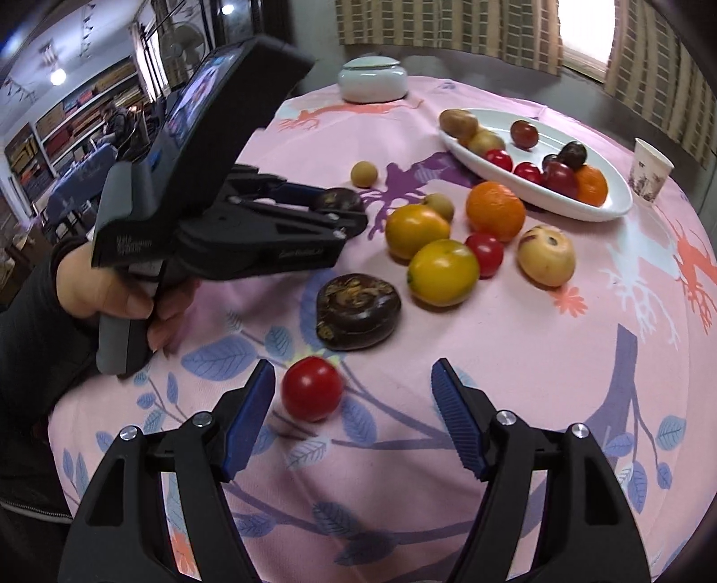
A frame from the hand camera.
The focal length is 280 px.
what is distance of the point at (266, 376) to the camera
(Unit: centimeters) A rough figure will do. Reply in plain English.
I'd estimate 11 cm.
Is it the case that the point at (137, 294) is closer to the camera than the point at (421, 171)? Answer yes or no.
Yes
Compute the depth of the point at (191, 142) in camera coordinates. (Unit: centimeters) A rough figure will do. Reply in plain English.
Estimated at 7 cm.
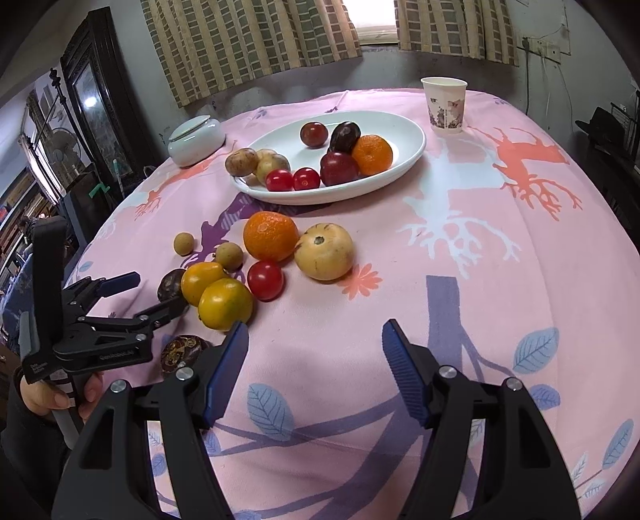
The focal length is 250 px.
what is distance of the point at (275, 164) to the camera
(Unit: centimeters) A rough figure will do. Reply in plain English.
I'd estimate 27 cm.
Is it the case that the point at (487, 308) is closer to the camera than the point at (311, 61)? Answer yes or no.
Yes
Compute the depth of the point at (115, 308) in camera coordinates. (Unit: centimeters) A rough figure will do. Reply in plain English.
Estimated at 23 cm.
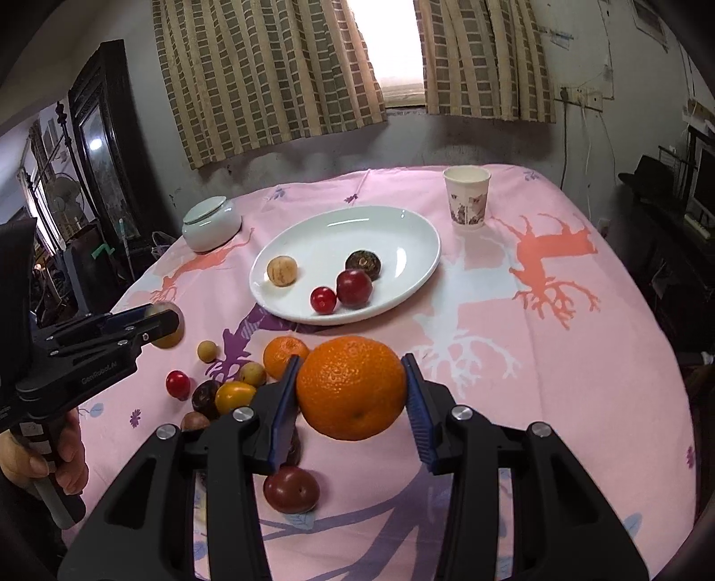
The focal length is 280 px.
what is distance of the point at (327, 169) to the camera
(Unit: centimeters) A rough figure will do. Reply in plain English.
I'd estimate 107 cm.
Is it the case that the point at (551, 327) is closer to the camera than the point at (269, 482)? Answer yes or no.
No
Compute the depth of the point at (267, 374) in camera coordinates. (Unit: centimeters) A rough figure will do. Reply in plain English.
Estimated at 26 cm.
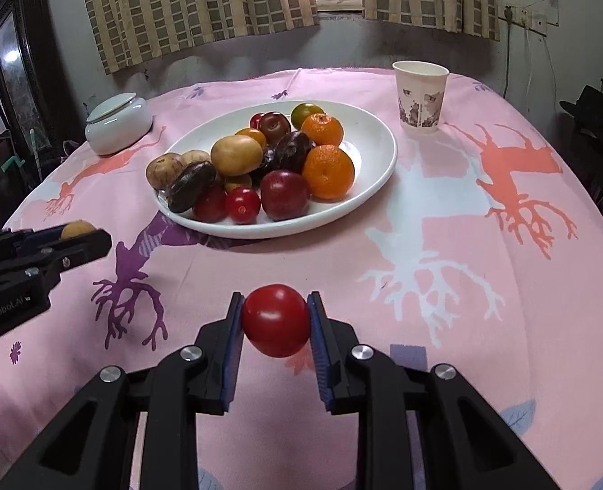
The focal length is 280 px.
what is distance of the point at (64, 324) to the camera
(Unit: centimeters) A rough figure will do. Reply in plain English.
I'd estimate 18 cm.
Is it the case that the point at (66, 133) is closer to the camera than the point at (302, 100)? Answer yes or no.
No
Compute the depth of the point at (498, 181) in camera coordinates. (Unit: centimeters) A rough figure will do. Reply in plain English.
Estimated at 23 cm.
